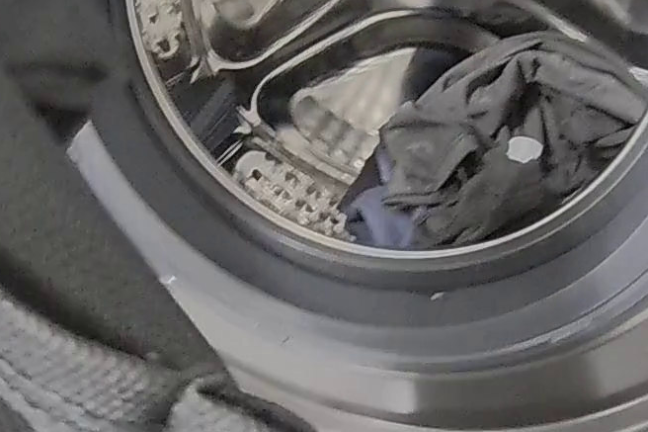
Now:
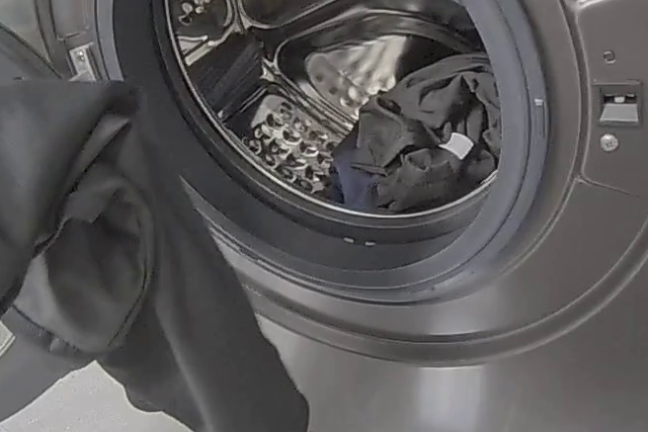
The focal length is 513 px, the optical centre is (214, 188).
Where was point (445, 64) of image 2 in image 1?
[486, 55]
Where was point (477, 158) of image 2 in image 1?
[548, 165]
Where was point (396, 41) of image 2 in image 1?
[402, 56]
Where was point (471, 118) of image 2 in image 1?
[532, 116]
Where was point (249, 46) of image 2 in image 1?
[221, 89]
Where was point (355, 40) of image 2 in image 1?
[349, 64]
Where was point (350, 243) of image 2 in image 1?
[416, 298]
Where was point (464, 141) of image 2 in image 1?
[530, 145]
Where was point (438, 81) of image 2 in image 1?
[485, 73]
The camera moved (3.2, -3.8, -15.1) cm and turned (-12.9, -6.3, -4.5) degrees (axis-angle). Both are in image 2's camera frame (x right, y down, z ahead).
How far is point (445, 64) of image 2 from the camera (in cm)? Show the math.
In image 1: (486, 55)
Lens distortion: too large to triangulate
Depth by eye ≈ 42.8 cm
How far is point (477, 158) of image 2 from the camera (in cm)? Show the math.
In image 1: (548, 165)
Lens distortion: too large to triangulate
Depth by eye ≈ 43.8 cm
